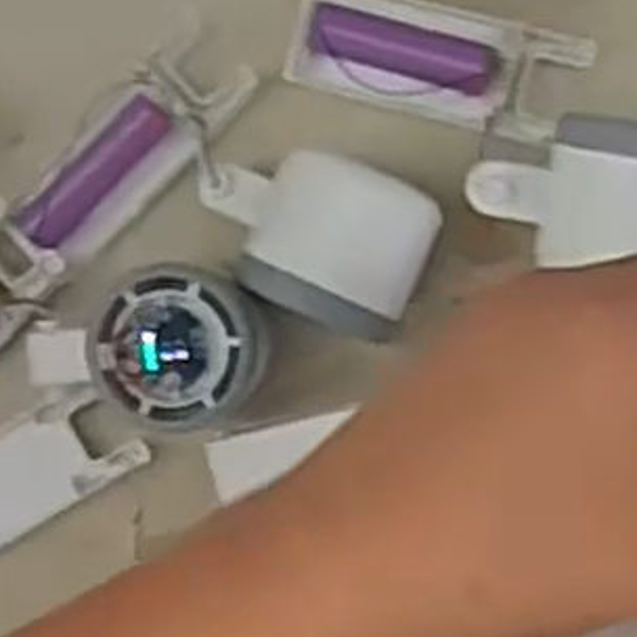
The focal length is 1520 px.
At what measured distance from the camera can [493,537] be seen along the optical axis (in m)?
0.290

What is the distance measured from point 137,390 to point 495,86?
0.532ft

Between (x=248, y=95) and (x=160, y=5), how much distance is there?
55mm

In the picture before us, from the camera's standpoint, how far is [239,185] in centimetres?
53.6

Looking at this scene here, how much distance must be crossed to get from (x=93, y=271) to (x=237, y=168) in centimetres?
6.7

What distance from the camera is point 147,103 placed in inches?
21.79

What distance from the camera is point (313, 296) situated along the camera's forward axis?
511mm

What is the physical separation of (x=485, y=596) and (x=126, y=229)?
296 mm

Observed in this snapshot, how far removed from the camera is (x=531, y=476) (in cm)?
29.0

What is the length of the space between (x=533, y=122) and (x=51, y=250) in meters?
0.179

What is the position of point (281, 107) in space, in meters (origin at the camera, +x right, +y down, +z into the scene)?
(-0.013, -0.076, 0.556)

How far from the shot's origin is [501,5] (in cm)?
55.4

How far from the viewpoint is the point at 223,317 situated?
1.696 ft

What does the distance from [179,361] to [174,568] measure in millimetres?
217

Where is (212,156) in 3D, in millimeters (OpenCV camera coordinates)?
(-38, -58, 554)

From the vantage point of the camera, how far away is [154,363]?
1.698 feet

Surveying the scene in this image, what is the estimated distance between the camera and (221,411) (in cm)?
51.6

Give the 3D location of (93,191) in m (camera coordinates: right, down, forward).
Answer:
(-0.081, -0.046, 0.556)
